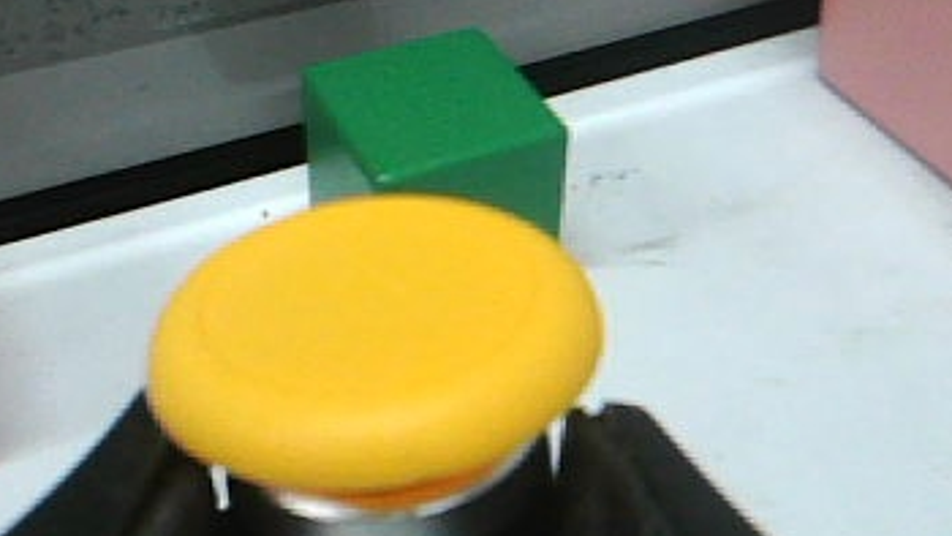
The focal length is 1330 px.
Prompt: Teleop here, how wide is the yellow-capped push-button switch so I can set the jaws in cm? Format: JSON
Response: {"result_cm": 3.5}

